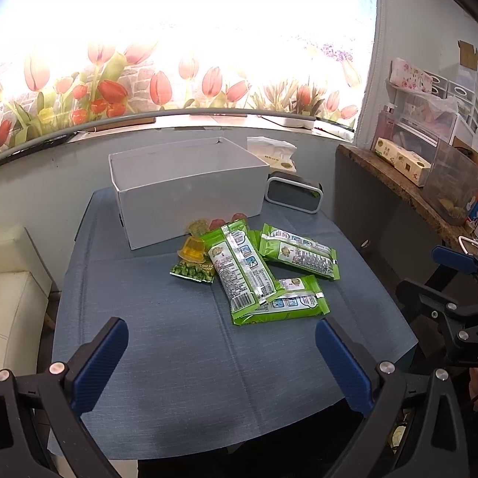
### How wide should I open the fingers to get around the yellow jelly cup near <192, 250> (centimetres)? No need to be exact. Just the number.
4

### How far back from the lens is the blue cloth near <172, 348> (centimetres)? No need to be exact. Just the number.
27

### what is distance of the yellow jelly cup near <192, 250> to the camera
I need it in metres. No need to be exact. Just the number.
0.35

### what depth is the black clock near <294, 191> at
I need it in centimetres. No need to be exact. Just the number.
50

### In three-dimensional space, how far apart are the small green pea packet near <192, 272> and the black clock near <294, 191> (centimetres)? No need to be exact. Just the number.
32

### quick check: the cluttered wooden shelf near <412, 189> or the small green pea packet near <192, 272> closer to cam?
small green pea packet

